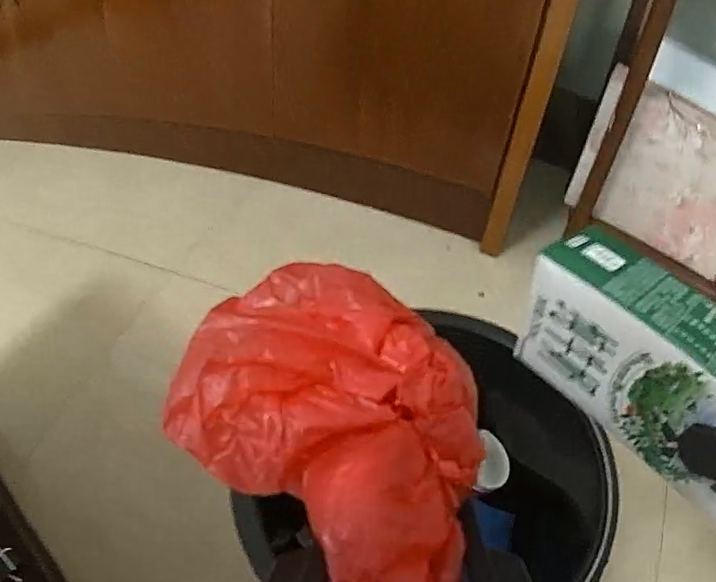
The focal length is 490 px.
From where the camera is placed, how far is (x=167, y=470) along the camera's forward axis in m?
0.494

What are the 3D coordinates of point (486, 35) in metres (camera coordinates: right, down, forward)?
(0.156, -0.344, 0.559)

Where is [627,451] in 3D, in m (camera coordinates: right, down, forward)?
(0.352, 0.197, 0.534)

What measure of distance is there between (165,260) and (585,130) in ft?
2.942

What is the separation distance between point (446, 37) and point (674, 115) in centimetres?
33.2

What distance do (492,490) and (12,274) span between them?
0.853 meters

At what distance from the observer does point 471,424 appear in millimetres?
108

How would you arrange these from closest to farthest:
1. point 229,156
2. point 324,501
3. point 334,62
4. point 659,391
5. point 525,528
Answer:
point 324,501 < point 659,391 < point 525,528 < point 334,62 < point 229,156

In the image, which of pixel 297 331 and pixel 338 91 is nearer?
pixel 297 331

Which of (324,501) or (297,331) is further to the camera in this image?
(297,331)

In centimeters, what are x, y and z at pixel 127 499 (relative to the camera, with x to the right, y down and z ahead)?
(-26.6, 22.0, 46.5)

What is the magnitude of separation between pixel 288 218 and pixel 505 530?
2.035 ft

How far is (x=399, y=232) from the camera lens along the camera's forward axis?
80.8cm

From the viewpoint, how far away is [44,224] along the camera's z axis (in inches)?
32.19

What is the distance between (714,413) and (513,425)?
0.877 feet

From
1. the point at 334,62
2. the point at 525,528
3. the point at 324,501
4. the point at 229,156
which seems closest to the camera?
the point at 324,501

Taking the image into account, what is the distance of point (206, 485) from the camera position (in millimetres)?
485

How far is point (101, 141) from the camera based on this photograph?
38.74 inches

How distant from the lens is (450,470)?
3.86 inches

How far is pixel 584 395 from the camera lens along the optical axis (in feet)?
0.542

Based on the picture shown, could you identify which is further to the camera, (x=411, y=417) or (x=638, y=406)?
(x=638, y=406)

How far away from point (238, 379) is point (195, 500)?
17.87 inches

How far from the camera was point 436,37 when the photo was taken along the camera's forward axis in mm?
589
